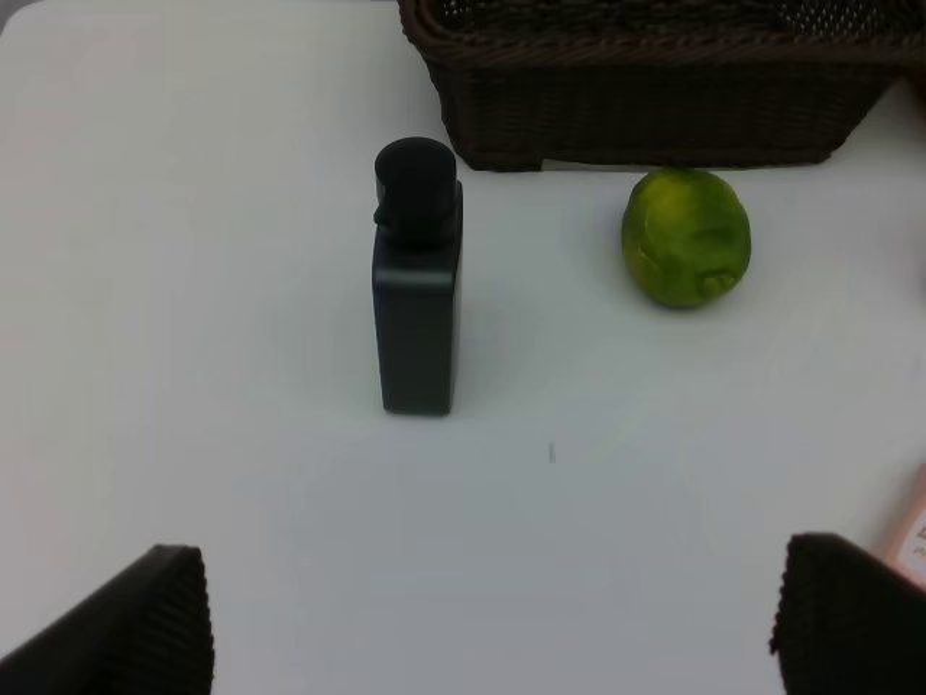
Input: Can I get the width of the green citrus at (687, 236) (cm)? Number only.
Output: 6.5
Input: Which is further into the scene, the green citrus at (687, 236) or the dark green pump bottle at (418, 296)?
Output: green citrus
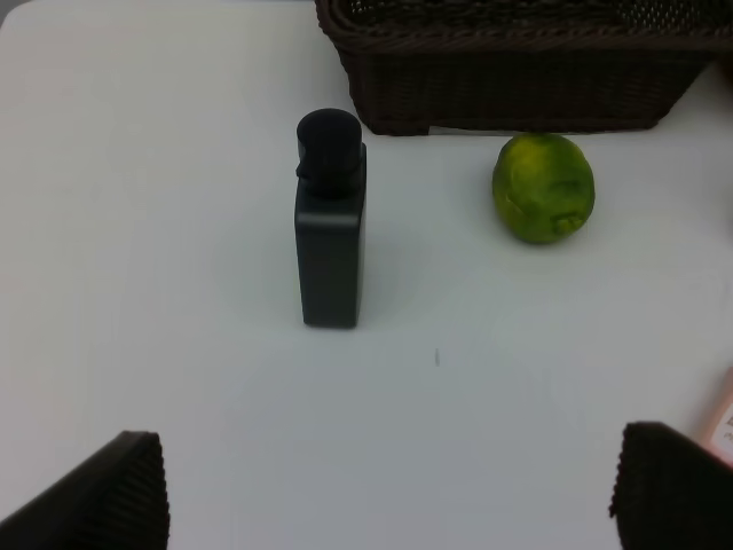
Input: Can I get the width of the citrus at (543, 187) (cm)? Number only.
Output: 6.5
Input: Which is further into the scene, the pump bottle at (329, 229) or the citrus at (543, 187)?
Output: citrus
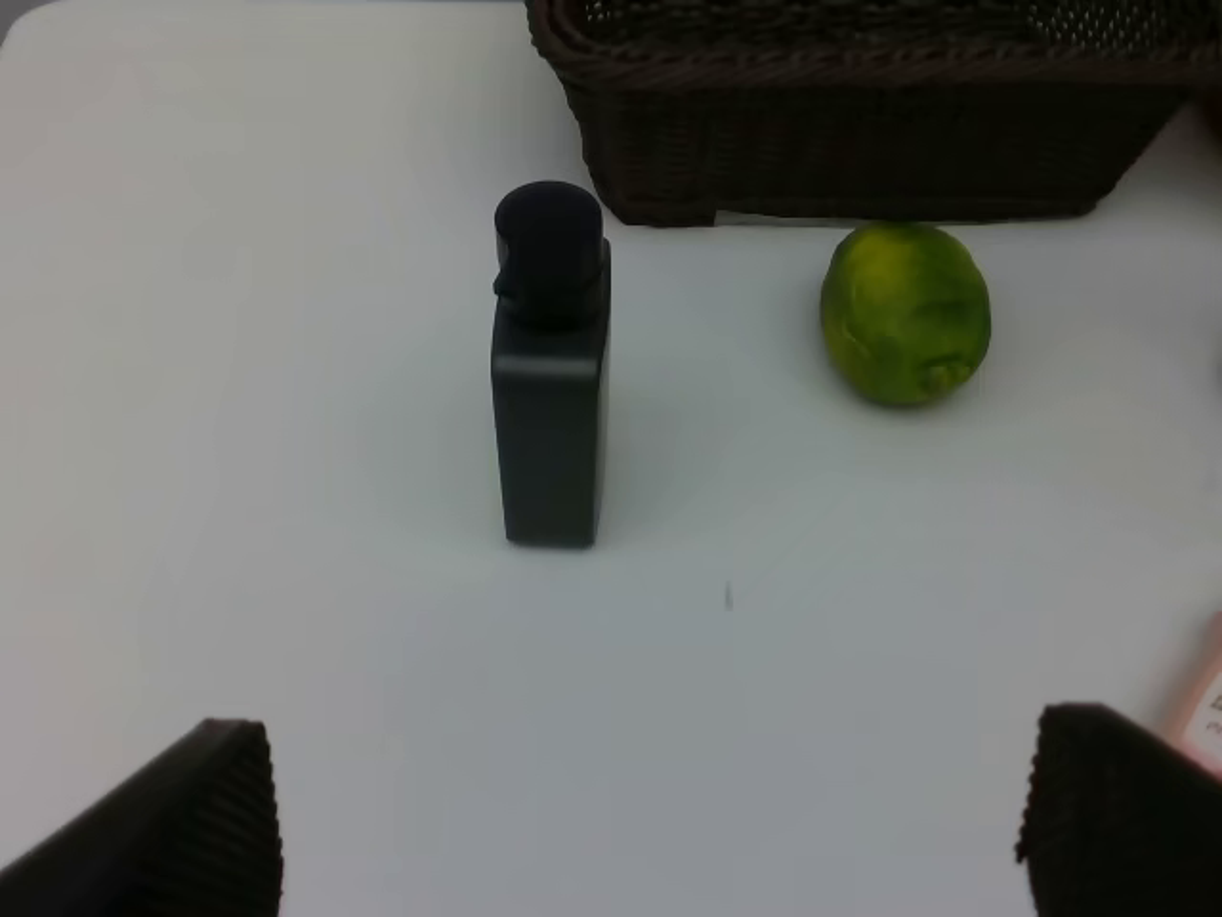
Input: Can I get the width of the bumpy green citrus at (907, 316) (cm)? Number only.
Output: 6.5
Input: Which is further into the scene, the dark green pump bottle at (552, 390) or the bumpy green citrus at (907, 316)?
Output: bumpy green citrus
